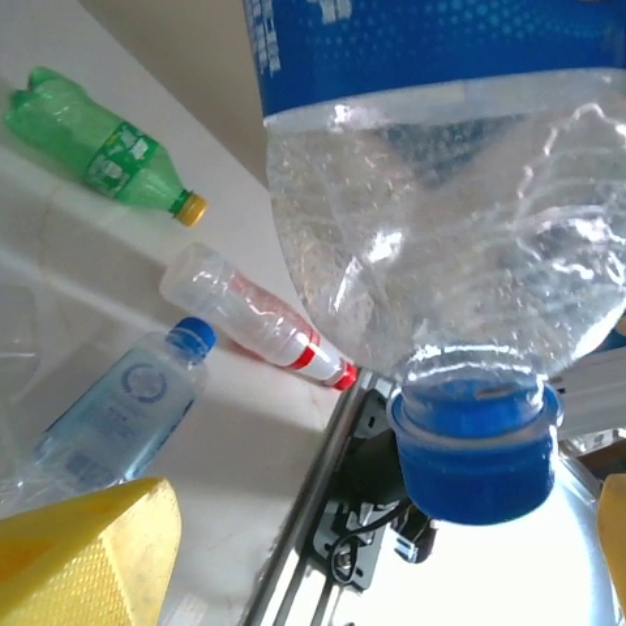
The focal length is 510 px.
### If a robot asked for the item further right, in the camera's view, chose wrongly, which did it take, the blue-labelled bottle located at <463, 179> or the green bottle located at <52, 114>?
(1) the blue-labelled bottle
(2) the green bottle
(2)

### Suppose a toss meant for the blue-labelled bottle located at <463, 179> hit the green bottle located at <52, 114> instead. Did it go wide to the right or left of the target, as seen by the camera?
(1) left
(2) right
(1)

